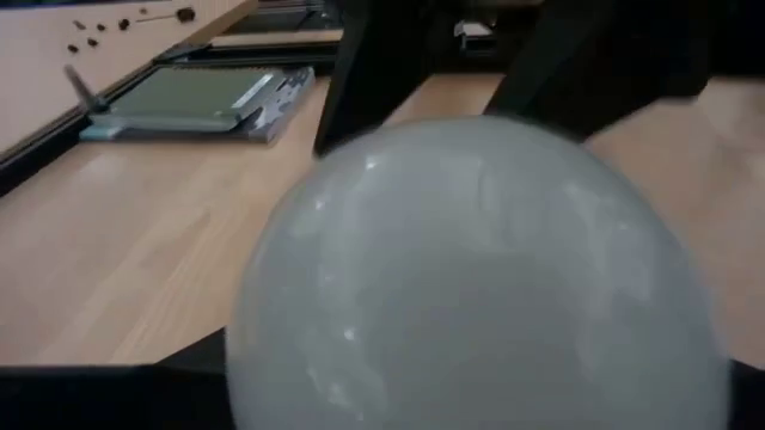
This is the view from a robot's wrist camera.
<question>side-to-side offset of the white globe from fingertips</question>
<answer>Right by 0.004 metres.</answer>
